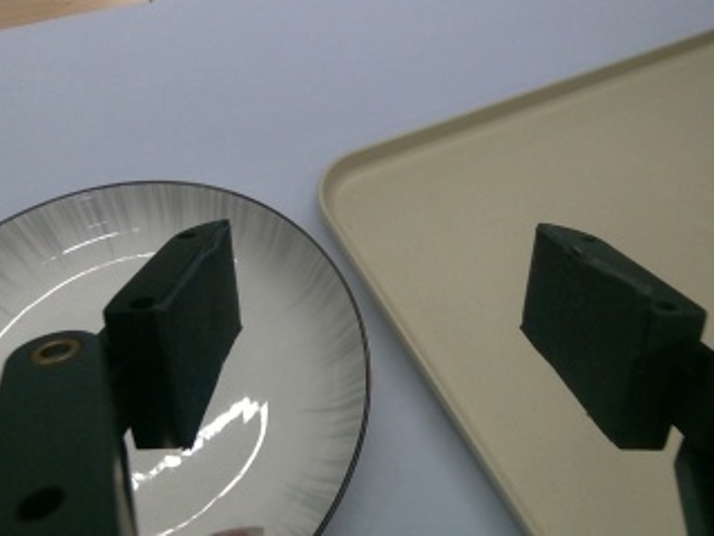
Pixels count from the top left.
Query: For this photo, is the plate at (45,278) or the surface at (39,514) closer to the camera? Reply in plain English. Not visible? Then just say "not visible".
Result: The surface at (39,514) is the nearer one.
